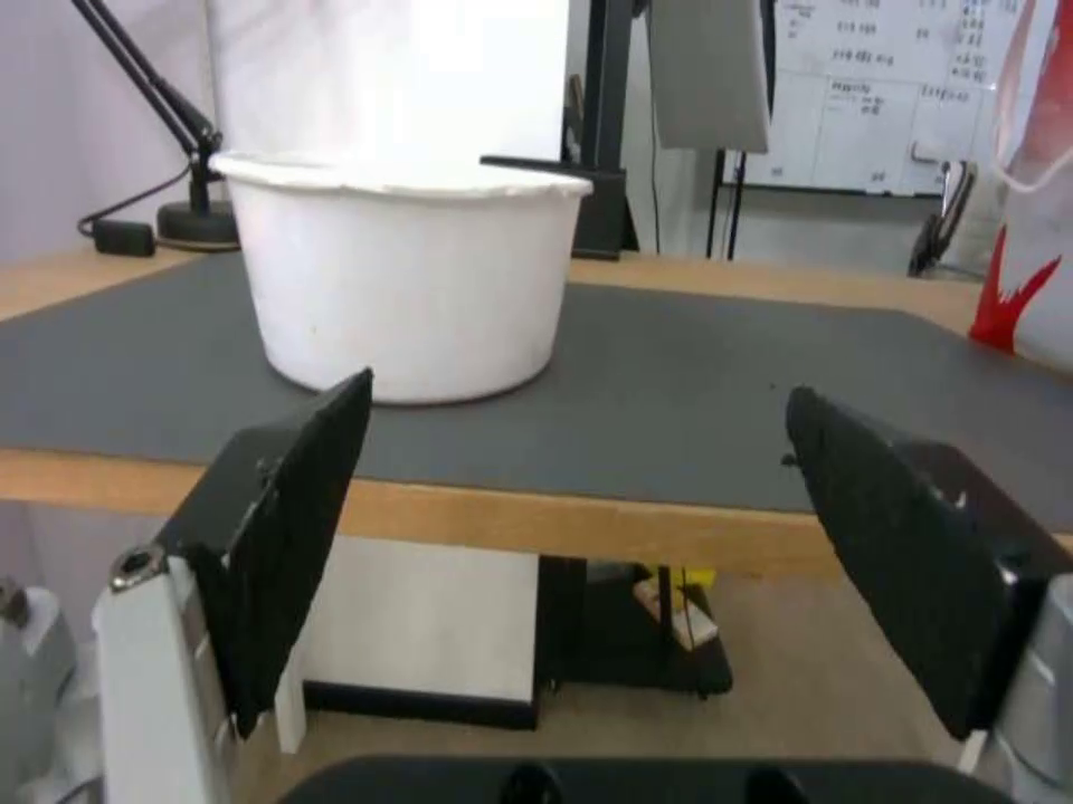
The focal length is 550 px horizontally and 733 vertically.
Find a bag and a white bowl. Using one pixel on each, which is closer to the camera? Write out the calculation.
Bag: at (1026, 299), depth ≈ 45.8 cm
White bowl: at (415, 271), depth ≈ 28.0 cm
Depths: 28.0 < 45.8
Answer: white bowl
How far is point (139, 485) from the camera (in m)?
0.262
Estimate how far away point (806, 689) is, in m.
1.284
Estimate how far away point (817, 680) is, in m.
1.313
